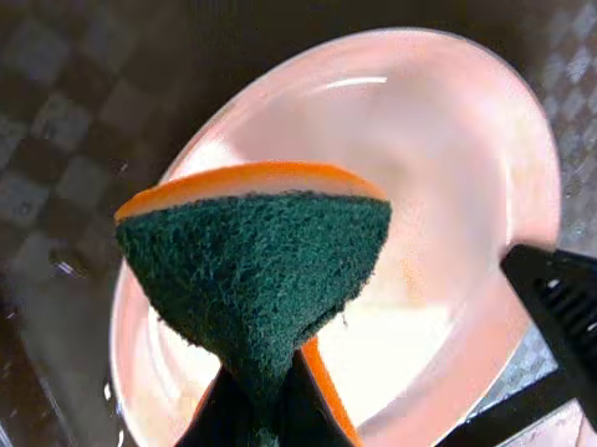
Query: At what distance from the camera does the spot at pixel x=16, y=226 appear, in centimeters?
Result: Approximately 10.7 cm.
Query: depth from camera for the spot at pixel x=287, y=407
Answer in centimeters.
Result: Approximately 6.4 cm.
Query: For this image, determine the depth of the spot at pixel x=296, y=50. Answer in centimeters.
Result: Approximately 13.0 cm.
Query: I want to know how far the spot at pixel x=454, y=212 is from the camera. Answer in centimeters.
Result: Approximately 17.5 cm.
Query: Is it the spot at pixel x=319, y=209 or the spot at pixel x=173, y=92 that's closer to the camera?
Result: The spot at pixel x=319, y=209.
Query: Tell me how far into the scene the spot at pixel x=164, y=340 sits, measured from the camera. Answer in centimeters.
Result: Approximately 13.9 cm.
